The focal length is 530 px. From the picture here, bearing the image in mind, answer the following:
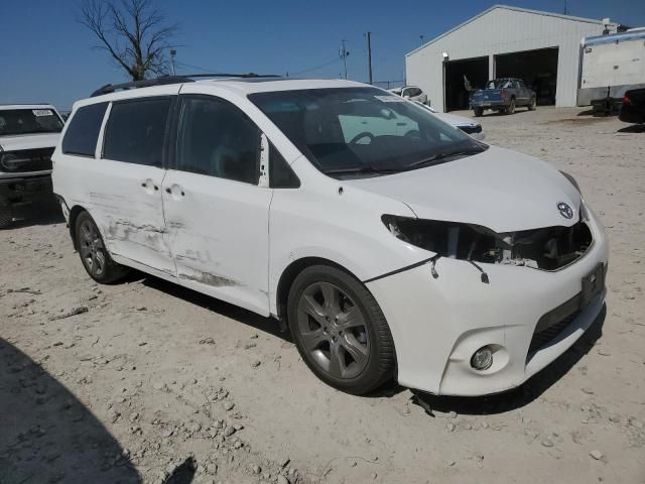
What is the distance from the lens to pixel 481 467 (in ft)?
7.99

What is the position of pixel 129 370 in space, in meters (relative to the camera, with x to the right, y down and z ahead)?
(-1.31, 0.87, 3.56)

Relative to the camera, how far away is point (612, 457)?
7.97 ft

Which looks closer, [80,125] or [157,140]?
[157,140]

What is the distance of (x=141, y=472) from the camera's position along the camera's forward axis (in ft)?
8.41

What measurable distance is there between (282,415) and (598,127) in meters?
17.0

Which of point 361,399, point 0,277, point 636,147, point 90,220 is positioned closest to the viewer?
point 361,399

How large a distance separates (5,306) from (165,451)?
312 cm

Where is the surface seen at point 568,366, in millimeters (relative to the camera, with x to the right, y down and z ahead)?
(1482, 749, 3164)

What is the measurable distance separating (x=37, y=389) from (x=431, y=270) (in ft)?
8.67

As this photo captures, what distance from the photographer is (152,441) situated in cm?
279

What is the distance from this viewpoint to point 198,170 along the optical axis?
3609mm

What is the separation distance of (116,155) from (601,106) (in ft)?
67.1

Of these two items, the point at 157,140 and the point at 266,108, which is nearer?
the point at 266,108

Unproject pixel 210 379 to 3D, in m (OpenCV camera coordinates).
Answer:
(-0.72, 0.88, 3.36)

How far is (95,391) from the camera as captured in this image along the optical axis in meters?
3.31

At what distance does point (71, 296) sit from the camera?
5.00 metres

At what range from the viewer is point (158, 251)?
13.4ft

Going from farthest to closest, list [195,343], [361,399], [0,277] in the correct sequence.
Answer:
[0,277] → [195,343] → [361,399]

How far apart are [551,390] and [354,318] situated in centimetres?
120

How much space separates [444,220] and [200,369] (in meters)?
1.95

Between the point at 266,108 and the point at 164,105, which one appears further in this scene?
the point at 164,105

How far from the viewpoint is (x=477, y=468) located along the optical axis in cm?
243
